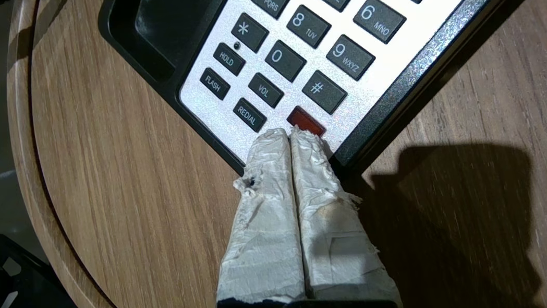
[request] Which is at less depth: the keys at [283, 59] or the point at [186, 113]? Tell me briefly.
[reply] Should be the keys at [283, 59].
[request] The reddish-orange key at [305, 119] to the keys at [283, 59], how far? Tell me briefly.
[reply] About 2.6 cm.
[request] Okay, the point at [149, 219] versus the point at [488, 73]: which one's closer to the camera? Answer in a sentence.
[reply] Pretty sure it's the point at [488, 73].
[request] How far back from the lens is the reddish-orange key at [305, 119]? Answer in a sentence.
[reply] I'd say 13.8 cm.
[request] closer to camera: the point at [135, 96] or the point at [36, 11]? Answer in a sentence.
[reply] It looks like the point at [135, 96] is nearer.
[request] which one closer to camera, the point at [414, 217] or the point at [287, 156]? Tell me briefly.
[reply] The point at [287, 156], I think.
